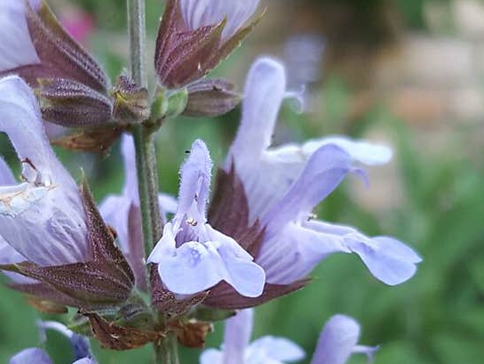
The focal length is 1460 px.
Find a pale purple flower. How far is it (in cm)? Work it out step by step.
Position in the image: (304, 189)
Edges: (246, 81), (388, 285)
Apparent size = √((388 − 246)² + (285 − 81)²) = 249 px
Physical size ≈ 3.0 cm
Distance from the camera = focal length × physical size ÷ apparent size = 1460 × 3.0 ÷ 249 = 17.6 cm
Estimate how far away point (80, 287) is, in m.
0.165
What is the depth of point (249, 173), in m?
0.186
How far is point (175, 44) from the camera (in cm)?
17.0
